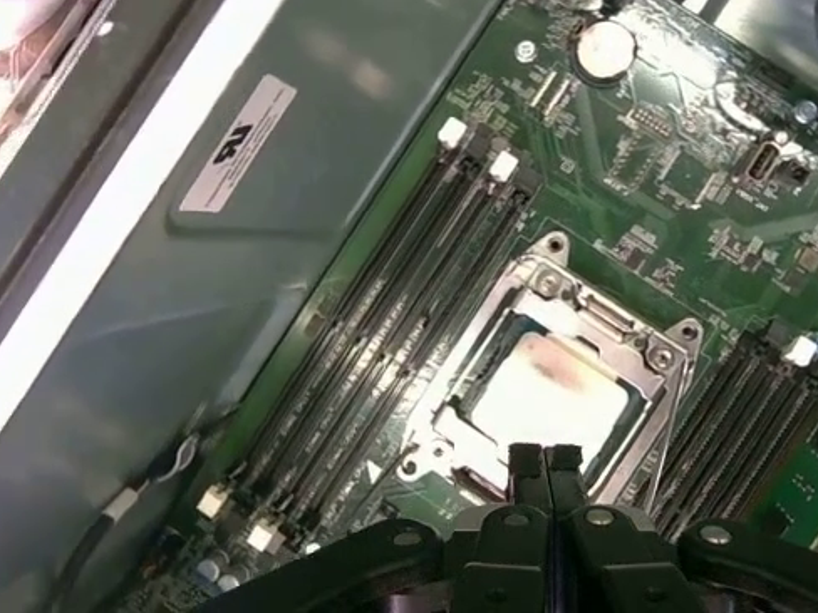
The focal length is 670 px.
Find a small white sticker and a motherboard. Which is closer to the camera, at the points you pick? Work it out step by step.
Small white sticker: at (257, 119), depth ≈ 12.8 cm
Motherboard: at (636, 252), depth ≈ 23.4 cm
Comparison: 12.8 < 23.4
Answer: small white sticker
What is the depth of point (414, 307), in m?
0.23
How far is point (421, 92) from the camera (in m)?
0.22
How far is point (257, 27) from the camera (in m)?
0.09
